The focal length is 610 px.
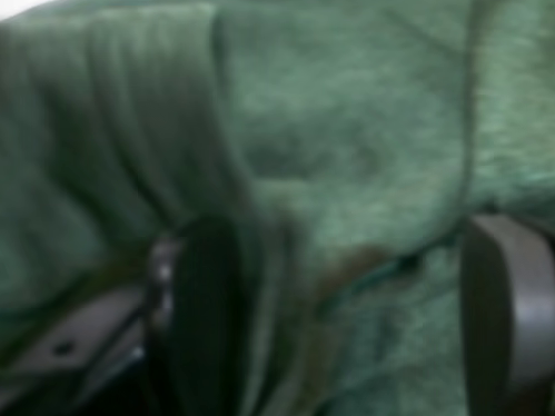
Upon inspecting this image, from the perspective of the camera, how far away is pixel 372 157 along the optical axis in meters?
0.14

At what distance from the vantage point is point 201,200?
13.1cm

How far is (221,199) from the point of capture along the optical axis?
0.13 metres

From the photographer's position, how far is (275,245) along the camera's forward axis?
0.432 ft

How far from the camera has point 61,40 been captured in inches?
5.07

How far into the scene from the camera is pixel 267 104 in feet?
0.45

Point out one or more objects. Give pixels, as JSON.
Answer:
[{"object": "t-shirt", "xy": [419, 48]}]

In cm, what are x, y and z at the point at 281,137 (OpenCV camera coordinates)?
(0.2, -1.5, 13.7)

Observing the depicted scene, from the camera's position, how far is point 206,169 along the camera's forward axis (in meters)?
0.13

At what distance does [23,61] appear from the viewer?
128mm
